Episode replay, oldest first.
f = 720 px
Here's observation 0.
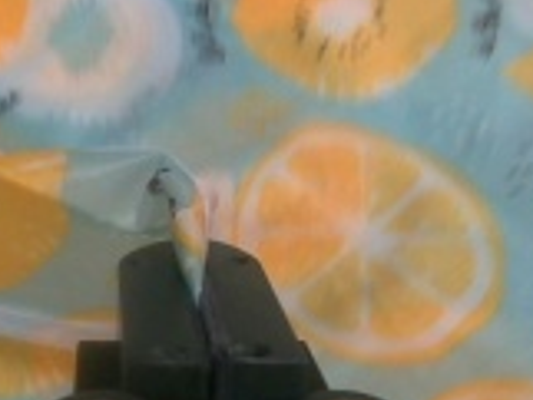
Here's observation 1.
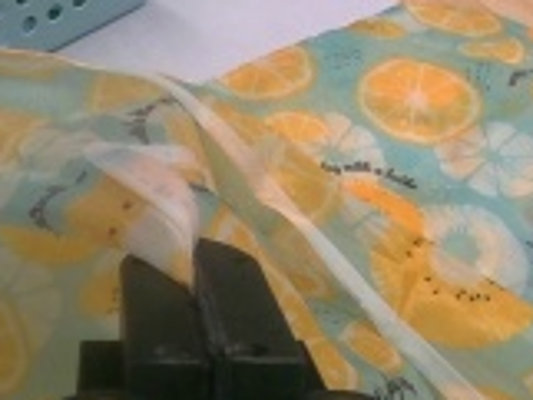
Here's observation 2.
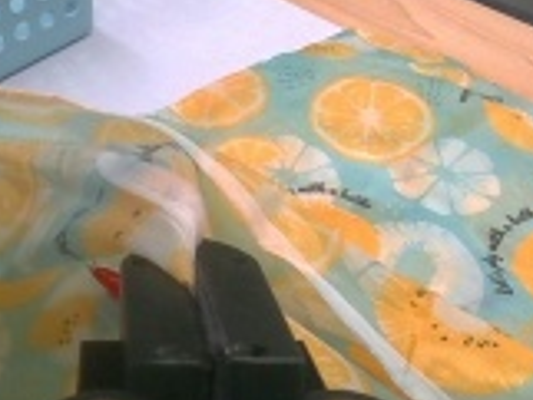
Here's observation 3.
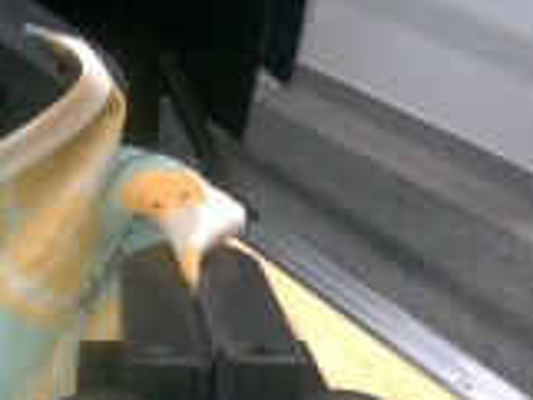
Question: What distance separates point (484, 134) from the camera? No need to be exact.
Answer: 1751 mm.

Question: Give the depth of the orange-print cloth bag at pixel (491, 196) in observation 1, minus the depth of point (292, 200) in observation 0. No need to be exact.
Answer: 159 mm.

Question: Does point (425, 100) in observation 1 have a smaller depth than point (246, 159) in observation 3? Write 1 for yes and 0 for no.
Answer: 1

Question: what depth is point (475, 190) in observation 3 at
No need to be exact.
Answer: 1745 mm.

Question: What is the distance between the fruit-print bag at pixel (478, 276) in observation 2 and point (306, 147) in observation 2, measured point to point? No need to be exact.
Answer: 88 mm.

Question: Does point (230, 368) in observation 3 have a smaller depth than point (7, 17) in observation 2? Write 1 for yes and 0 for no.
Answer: 1

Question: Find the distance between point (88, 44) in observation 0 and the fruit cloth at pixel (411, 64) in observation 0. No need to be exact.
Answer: 72 mm.

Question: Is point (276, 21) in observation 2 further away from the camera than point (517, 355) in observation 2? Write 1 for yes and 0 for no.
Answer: 1

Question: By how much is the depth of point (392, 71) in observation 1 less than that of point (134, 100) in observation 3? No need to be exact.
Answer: 1289 mm.

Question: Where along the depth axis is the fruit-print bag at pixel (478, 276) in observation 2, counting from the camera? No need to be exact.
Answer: 279 mm.

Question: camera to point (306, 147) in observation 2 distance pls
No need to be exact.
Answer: 320 mm.

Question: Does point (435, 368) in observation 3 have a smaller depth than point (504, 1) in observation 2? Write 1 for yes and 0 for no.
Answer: 1

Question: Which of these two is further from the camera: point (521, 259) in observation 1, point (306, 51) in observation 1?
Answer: Point (306, 51) in observation 1.

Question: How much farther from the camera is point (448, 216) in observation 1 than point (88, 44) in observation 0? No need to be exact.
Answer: 135 mm.

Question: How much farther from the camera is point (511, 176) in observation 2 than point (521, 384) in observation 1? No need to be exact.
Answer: 70 mm.

